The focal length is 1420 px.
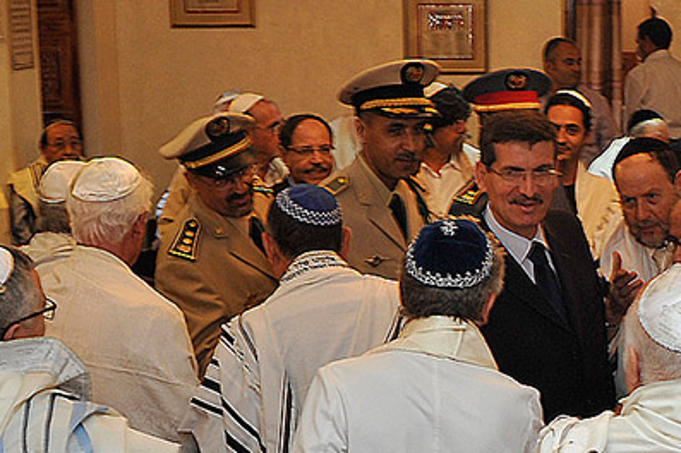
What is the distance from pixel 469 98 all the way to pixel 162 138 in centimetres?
348

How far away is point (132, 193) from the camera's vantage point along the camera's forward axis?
378cm

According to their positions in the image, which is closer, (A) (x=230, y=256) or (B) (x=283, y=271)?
(B) (x=283, y=271)

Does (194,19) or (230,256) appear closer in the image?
(230,256)

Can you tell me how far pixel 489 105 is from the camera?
6.16 m

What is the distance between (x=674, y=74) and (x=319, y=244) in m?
6.87

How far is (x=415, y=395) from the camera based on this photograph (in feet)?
8.30

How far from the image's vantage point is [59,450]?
2358 millimetres

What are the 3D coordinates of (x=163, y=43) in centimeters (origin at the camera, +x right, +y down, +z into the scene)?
(-123, -127, 983)

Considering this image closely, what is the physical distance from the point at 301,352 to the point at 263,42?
6.79 m

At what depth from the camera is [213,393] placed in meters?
3.34

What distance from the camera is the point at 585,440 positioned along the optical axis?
7.67 feet

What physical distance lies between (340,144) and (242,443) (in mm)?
4670

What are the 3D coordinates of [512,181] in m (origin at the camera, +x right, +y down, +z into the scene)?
(0.45, -0.12, 3.74)

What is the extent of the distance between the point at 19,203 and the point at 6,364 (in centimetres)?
451

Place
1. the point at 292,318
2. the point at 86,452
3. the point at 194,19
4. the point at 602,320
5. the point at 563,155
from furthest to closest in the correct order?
the point at 194,19, the point at 563,155, the point at 602,320, the point at 292,318, the point at 86,452

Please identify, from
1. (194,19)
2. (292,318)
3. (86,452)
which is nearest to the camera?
(86,452)

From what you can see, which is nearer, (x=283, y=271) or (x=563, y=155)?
(x=283, y=271)

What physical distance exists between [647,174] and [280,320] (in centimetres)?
177

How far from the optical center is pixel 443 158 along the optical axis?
6.37 metres

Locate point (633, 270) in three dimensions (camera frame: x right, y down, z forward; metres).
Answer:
(0.97, 0.15, 4.74)

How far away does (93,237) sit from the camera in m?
3.77

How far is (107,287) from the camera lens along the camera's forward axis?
11.8 feet
